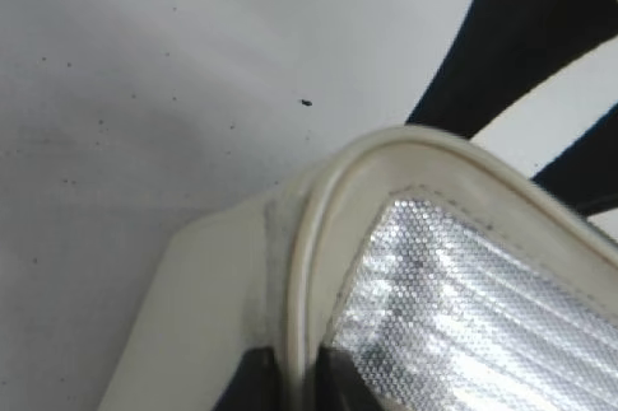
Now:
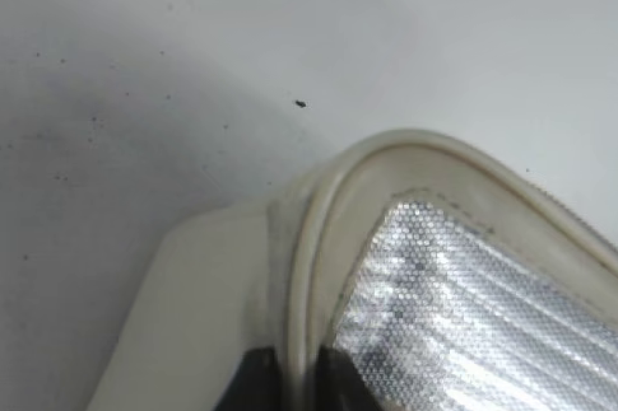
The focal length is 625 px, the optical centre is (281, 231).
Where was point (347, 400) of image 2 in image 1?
on the gripper
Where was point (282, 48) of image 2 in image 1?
[287, 48]
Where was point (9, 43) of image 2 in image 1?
[14, 47]
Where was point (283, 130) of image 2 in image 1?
[289, 129]
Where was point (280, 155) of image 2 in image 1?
[287, 155]
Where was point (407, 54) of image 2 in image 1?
[412, 50]
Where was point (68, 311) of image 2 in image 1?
[77, 314]
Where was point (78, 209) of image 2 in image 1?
[86, 212]
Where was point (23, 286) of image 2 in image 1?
[32, 290]
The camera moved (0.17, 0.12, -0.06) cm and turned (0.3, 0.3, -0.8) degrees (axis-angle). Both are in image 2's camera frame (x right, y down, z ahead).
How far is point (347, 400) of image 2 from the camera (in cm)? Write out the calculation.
In image 1: it moves with the camera, so can't triangulate
Depth by eye ≈ 9.6 cm
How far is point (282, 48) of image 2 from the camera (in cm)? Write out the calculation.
In image 1: (287, 48)
Lens distortion: small
Without the rotation = (287, 48) rotated by (-0.3, -0.3, 0.8) degrees = (286, 52)
Parallax in x = 286 − 282 = 4 px, too small to triangulate
Depth by eye ≈ 27.0 cm
